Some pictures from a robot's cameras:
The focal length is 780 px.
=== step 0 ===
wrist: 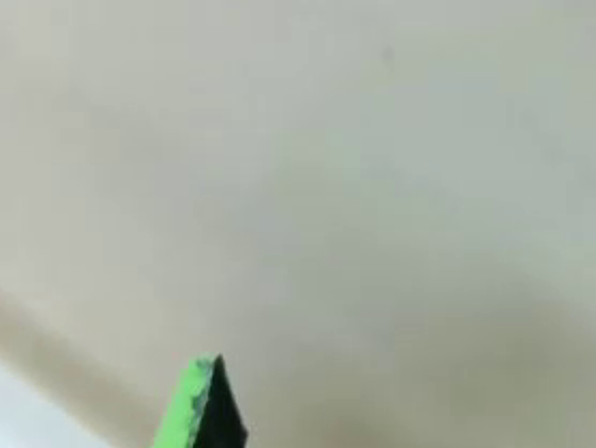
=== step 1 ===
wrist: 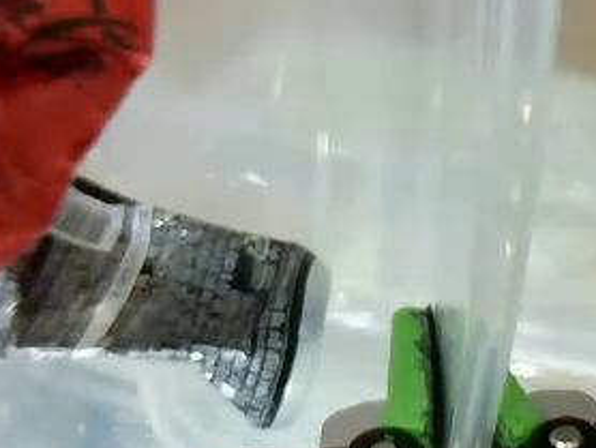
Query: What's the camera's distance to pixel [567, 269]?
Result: Around 345 mm
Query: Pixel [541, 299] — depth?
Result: Around 362 mm
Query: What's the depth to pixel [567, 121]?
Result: Around 283 mm
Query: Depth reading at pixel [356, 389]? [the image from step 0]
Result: Around 251 mm
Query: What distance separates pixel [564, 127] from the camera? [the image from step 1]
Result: Around 281 mm
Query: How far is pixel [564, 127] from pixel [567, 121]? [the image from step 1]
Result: Around 4 mm
